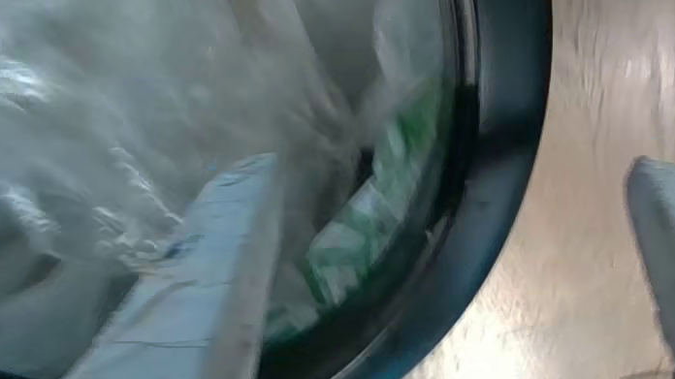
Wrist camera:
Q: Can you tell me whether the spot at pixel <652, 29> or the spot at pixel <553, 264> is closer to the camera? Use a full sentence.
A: In the depth comparison of the spot at pixel <652, 29> and the spot at pixel <553, 264>, the closer one is the spot at pixel <652, 29>.
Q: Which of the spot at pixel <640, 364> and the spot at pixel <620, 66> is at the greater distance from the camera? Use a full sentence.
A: Of the spot at pixel <640, 364> and the spot at pixel <620, 66>, the one sitting further away is the spot at pixel <640, 364>.
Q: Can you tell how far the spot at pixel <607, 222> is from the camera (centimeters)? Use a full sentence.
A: The image puts the spot at pixel <607, 222> at a depth of 47.8 cm.
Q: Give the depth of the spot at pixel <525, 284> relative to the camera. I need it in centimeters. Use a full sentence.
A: In camera coordinates, the spot at pixel <525, 284> has a depth of 50.1 cm.
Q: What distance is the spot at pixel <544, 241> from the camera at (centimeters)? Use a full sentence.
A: The distance between the lens and the spot at pixel <544, 241> is 48.5 cm.
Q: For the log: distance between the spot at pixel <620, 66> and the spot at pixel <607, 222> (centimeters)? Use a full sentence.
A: The distance from the spot at pixel <620, 66> to the spot at pixel <607, 222> is 12.4 cm.
